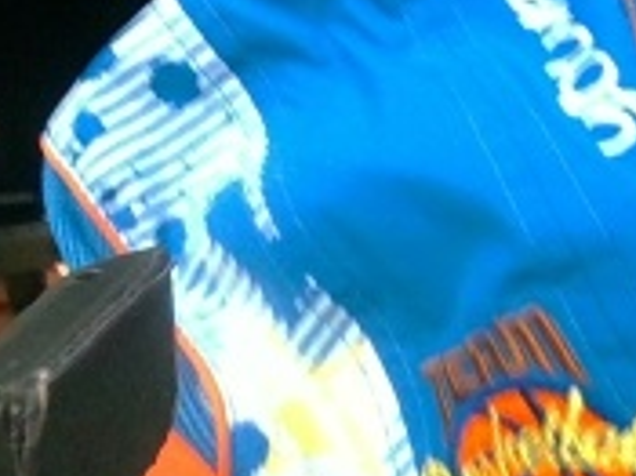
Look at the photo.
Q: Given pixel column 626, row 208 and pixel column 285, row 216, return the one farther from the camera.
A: pixel column 285, row 216
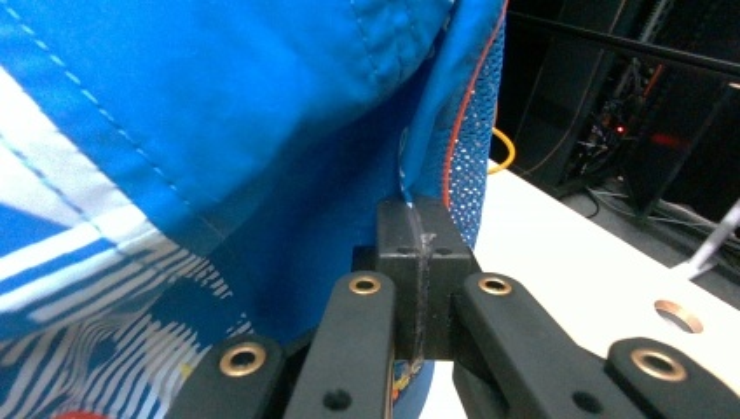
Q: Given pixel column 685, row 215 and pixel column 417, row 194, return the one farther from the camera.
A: pixel column 685, row 215
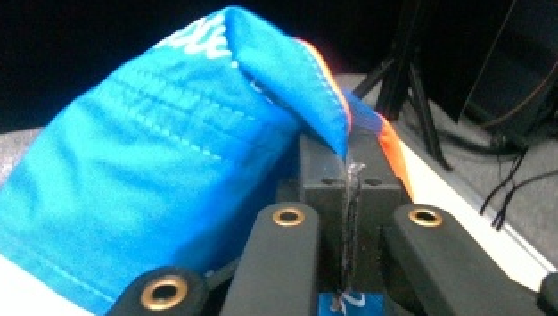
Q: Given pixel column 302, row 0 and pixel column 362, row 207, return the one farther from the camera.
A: pixel column 302, row 0
